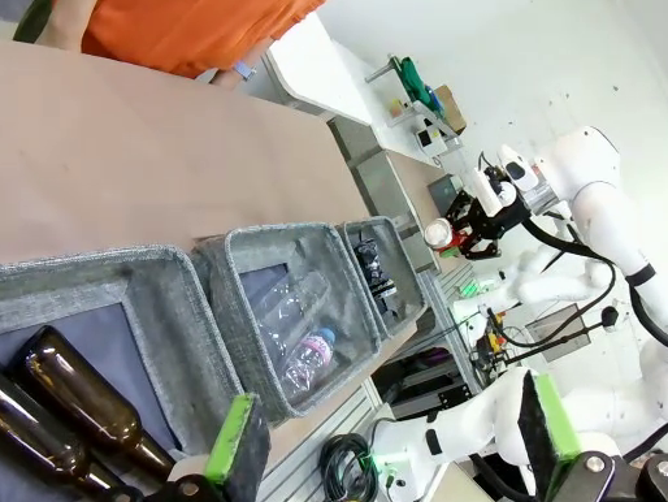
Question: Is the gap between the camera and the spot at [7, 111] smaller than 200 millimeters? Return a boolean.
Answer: False

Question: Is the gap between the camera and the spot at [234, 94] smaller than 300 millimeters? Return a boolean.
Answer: False

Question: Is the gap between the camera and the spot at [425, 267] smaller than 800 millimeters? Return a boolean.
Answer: False

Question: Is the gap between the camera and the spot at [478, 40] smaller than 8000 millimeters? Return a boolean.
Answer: True

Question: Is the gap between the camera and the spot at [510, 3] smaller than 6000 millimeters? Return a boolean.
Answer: True

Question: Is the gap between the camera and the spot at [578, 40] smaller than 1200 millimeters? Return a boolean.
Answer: False

